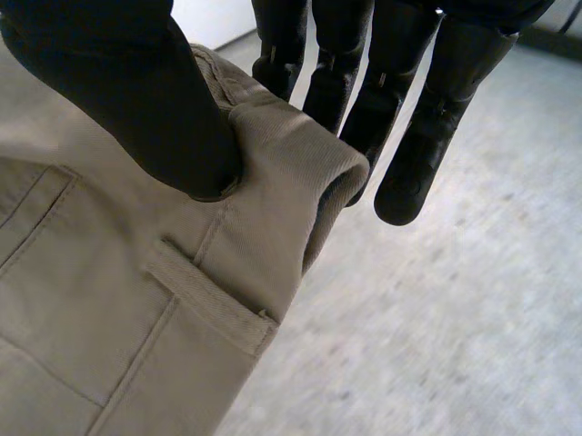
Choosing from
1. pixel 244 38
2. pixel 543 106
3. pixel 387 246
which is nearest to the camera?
pixel 387 246

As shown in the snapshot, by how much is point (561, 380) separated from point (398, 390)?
8.69 inches

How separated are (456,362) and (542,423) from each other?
11.4 centimetres

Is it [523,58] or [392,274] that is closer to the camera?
[392,274]

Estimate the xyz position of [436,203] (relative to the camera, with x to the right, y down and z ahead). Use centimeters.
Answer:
(27.7, -2.3, 66.8)

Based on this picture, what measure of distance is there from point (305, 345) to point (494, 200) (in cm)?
44.7

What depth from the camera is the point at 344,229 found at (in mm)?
643

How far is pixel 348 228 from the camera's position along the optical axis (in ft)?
2.11

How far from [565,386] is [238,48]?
1029 millimetres

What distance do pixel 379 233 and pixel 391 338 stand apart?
18.5 cm

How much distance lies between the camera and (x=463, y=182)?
69.6 centimetres

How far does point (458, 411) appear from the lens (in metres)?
0.46

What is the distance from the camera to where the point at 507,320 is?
0.53 meters

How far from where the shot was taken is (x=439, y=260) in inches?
23.46

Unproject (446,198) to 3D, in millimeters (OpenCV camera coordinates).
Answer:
(298, -31, 673)

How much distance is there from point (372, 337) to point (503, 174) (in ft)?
1.44

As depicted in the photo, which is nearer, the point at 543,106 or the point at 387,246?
the point at 387,246

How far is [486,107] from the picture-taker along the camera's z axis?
0.82 meters

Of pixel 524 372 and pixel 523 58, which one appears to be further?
pixel 523 58

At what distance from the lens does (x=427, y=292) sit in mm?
563

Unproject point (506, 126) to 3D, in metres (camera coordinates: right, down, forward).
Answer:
(0.482, -0.196, 0.785)

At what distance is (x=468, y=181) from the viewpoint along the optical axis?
69.7cm

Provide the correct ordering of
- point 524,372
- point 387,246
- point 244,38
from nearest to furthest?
point 524,372 < point 387,246 < point 244,38
